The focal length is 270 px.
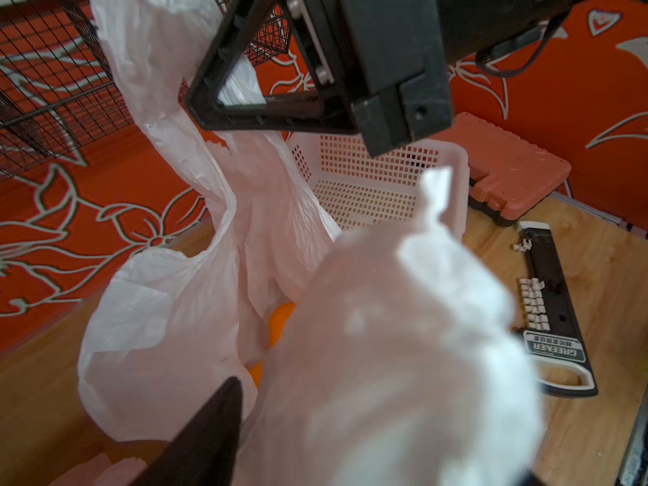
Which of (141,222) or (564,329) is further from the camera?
(141,222)

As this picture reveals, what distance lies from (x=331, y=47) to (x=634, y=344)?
0.541 metres

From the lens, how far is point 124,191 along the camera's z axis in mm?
480

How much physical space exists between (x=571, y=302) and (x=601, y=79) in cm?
36.8

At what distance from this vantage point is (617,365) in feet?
1.149

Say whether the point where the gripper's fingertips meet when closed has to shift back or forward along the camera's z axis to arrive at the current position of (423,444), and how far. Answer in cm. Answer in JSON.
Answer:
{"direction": "back", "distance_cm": 3.9}

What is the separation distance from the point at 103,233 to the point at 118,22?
1.572 feet

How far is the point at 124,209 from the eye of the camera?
0.494 metres

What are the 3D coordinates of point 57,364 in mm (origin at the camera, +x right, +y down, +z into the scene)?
(-424, 181, 462)

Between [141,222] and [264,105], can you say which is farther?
[141,222]

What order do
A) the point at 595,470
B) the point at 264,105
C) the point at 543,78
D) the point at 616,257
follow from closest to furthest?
1. the point at 264,105
2. the point at 595,470
3. the point at 616,257
4. the point at 543,78

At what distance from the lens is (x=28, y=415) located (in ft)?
1.390

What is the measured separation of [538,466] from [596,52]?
1.955 ft

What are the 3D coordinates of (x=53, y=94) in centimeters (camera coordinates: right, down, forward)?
(-34.9, -18.0, 36.5)

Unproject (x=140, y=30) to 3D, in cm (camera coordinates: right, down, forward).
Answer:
(-8.0, -8.7, 12.0)

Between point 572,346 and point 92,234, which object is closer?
point 572,346

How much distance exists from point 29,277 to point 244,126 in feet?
1.740

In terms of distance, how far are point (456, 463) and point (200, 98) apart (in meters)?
0.162

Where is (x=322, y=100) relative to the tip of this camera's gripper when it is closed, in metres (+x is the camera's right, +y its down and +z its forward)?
(-0.005, -0.104, 0.017)

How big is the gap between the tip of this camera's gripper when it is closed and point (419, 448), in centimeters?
4.3

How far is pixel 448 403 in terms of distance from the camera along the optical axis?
0.202ft

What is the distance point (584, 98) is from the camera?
1.549 ft

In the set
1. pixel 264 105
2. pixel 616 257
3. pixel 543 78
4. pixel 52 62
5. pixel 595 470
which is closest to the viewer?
pixel 264 105

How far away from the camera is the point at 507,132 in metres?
0.574

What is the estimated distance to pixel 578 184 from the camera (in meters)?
0.556

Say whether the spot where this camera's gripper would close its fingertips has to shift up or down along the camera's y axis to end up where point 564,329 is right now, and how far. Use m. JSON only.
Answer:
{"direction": "down", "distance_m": 0.067}

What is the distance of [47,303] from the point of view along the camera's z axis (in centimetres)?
48.8
